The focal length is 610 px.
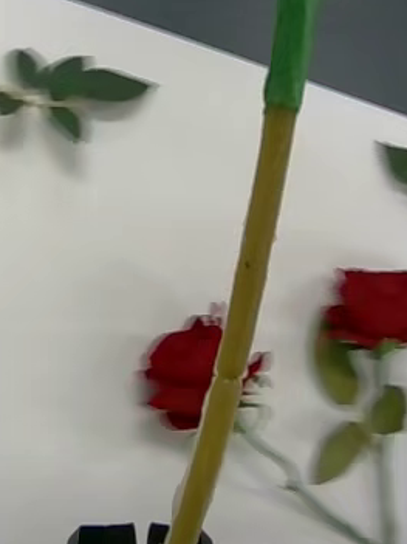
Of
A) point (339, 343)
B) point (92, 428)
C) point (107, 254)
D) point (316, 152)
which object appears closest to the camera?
point (92, 428)

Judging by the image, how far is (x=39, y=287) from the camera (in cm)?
44.0

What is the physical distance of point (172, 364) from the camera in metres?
0.40

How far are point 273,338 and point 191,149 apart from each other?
0.18 m

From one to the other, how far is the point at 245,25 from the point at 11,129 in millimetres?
1369

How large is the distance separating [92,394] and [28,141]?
0.21 meters

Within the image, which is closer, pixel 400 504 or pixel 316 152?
pixel 400 504

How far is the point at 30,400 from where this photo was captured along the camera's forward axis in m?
0.41

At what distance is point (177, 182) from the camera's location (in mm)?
519

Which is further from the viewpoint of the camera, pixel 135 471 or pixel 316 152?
pixel 316 152

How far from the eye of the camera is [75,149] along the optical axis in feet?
1.61

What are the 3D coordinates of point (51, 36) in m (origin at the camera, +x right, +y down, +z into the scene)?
(-0.135, -0.210, 0.519)

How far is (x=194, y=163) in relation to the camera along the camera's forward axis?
53.2 centimetres

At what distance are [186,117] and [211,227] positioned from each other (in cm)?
10.9

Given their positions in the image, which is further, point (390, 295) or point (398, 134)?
point (398, 134)

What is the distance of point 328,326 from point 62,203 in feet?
0.79

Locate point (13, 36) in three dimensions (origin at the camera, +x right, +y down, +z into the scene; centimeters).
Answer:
(-16.5, -20.5, 50.4)

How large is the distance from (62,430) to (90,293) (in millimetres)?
101

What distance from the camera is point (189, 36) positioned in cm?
159.3

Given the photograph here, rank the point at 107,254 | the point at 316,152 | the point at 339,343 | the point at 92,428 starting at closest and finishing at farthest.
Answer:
the point at 92,428 → the point at 107,254 → the point at 339,343 → the point at 316,152

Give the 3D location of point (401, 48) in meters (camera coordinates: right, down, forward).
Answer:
(0.608, -0.690, 1.897)

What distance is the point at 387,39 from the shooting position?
1.89m

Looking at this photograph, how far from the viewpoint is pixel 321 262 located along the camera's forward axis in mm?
550
